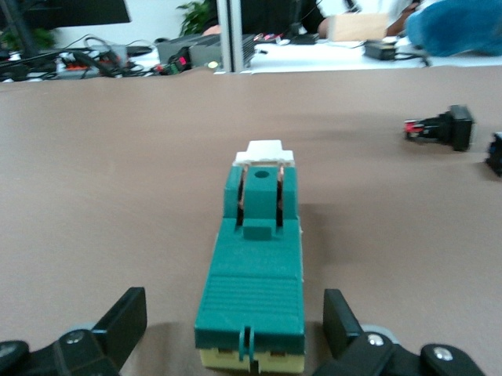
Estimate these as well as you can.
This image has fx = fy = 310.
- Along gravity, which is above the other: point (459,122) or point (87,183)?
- point (459,122)
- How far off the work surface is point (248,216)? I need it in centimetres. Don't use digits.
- three centimetres
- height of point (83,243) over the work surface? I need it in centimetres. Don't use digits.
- zero centimetres
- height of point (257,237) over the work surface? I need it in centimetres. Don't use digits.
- three centimetres
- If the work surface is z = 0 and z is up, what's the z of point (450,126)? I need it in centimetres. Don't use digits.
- two centimetres
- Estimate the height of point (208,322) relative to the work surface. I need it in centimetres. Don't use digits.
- three centimetres
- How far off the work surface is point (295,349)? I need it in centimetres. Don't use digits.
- two centimetres
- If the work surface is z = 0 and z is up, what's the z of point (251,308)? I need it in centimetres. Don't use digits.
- three centimetres
